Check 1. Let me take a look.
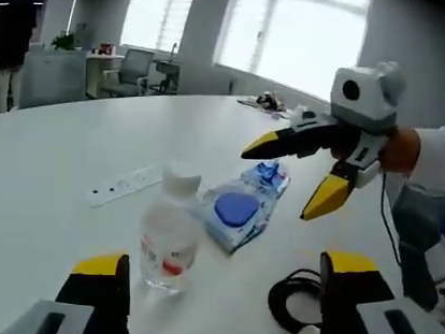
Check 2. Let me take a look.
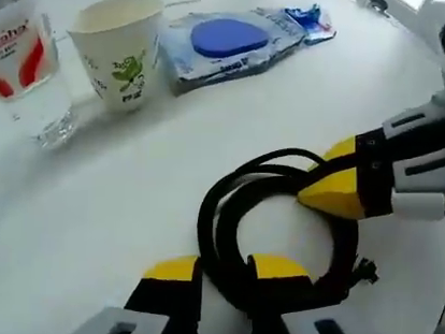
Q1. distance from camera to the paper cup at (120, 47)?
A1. 11.6 cm.

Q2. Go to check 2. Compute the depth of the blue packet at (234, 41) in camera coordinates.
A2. The blue packet at (234, 41) sits about 23.2 cm away.

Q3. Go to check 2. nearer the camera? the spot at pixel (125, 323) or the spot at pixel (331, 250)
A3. The spot at pixel (125, 323), I think.

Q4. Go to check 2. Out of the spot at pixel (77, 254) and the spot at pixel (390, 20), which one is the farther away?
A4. Farther: the spot at pixel (390, 20)

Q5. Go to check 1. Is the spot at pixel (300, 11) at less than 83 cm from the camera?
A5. no

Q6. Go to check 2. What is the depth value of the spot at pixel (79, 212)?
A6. Close to 12.6 cm.

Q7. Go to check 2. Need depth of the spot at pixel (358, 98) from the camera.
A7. Roughly 24.2 cm from the viewpoint.

